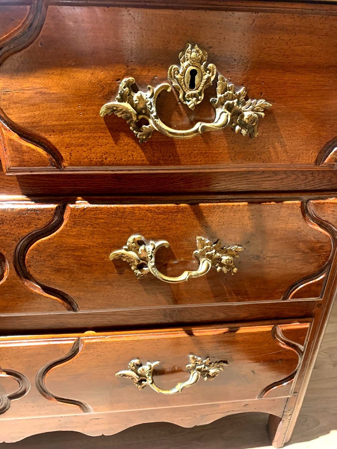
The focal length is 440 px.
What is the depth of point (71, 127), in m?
0.498
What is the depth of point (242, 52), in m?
0.485
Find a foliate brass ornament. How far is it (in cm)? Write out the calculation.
Pixel: (184, 84)
Edge pixels: (101, 108), (267, 101)
Size in the image = √((267 - 101)² + (108 - 101)²) = 166 px
Actual size ≈ 18.5 cm
Depth = focal length · actual size / size in the image = 440 · 18.5 / 166 = 49.0 cm
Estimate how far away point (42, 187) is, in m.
0.534
